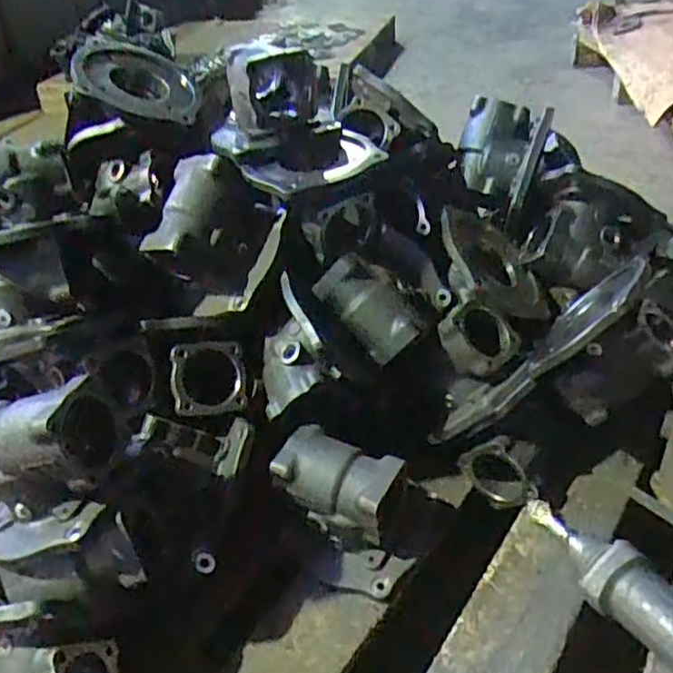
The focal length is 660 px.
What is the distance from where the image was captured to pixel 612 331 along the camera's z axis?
0.65 m

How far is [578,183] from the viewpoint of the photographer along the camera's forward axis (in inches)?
29.93

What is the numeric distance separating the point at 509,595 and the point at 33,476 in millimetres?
463

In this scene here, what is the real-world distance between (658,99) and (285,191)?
4.014 ft

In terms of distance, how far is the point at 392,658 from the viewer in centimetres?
73.0

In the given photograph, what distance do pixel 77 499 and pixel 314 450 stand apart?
0.23 metres

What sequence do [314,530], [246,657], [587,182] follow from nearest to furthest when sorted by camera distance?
[246,657] < [314,530] < [587,182]

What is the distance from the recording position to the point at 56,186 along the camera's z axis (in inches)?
29.73

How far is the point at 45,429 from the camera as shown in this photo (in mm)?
534

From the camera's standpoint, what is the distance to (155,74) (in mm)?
919

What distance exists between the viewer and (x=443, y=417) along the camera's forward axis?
763mm

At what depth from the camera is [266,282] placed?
2.473 ft

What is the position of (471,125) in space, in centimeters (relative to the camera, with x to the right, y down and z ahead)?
(18.1, -28.1, 87.5)

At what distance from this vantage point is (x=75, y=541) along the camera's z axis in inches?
21.65

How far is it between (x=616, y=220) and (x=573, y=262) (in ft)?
0.22

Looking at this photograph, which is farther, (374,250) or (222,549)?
(374,250)

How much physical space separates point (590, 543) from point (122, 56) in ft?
2.84

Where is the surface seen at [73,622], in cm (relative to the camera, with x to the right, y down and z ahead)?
(-23.2, 25.2, 57.9)

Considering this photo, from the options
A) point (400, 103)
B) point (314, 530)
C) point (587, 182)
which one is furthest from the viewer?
point (400, 103)

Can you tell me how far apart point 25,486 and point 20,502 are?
20 millimetres

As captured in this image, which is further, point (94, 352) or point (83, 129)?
point (83, 129)

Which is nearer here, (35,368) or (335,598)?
(335,598)

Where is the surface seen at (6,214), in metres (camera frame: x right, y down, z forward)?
(-0.370, -0.136, 0.737)
